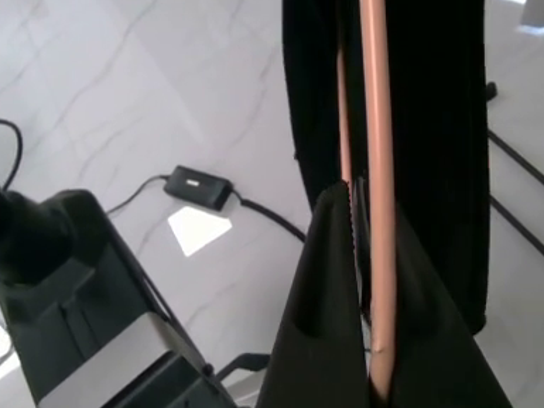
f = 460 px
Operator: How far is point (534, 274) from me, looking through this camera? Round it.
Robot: 106 centimeters.
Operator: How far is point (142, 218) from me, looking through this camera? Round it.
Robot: 152 centimeters.
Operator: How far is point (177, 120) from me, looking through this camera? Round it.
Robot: 167 centimeters.
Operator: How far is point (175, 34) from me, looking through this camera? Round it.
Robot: 190 centimeters.
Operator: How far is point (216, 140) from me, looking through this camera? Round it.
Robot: 157 centimeters.
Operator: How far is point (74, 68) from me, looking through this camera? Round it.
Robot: 200 centimeters.
